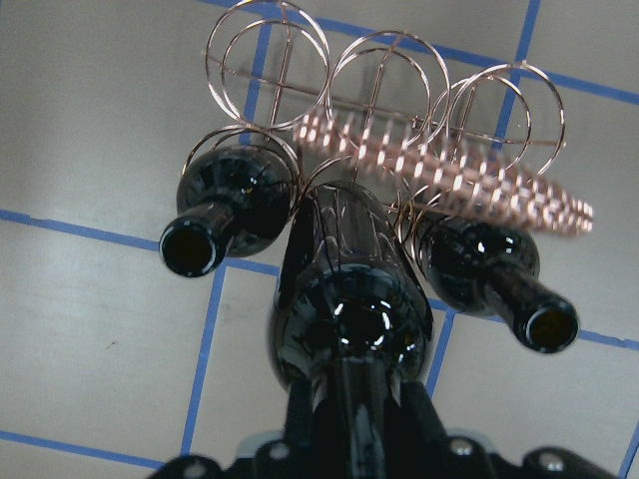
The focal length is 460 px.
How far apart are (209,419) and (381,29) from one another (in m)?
0.426

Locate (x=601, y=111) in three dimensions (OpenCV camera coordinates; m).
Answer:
(0.261, -0.119, 0.435)

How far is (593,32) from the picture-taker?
42.2 cm

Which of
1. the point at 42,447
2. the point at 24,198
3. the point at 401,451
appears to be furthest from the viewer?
the point at 42,447

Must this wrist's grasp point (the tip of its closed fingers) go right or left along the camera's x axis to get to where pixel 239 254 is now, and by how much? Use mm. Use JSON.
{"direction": "left", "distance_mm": 57}

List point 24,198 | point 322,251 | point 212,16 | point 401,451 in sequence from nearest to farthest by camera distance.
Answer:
point 401,451
point 322,251
point 212,16
point 24,198

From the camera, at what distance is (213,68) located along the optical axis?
426 mm

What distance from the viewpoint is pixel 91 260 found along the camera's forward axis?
456 mm

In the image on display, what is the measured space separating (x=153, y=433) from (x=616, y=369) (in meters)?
0.494

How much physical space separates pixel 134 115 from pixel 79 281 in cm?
17.5

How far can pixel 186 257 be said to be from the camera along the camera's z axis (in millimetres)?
195

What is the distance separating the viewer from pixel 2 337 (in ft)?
1.538

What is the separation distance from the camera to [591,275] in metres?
0.465

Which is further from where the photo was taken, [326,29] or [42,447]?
[42,447]

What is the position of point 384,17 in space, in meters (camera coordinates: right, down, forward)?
(0.054, -0.199, 0.418)

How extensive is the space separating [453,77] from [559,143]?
4.73 inches

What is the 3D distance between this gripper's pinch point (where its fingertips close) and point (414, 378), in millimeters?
31

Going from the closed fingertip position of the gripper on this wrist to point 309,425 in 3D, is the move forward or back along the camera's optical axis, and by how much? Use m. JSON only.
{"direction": "back", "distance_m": 0.033}

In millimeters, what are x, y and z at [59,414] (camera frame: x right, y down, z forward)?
(-281, 188, 484)

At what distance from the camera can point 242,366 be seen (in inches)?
18.78

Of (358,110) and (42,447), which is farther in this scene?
(42,447)

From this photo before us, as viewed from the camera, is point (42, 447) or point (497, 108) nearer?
point (497, 108)

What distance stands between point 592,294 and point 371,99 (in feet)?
0.978

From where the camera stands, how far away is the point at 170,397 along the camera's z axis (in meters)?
0.482

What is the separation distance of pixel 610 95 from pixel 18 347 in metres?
0.635

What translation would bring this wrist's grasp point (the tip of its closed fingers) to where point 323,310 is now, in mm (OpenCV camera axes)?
(-11, -31, 20)

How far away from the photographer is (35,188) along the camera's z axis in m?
0.443
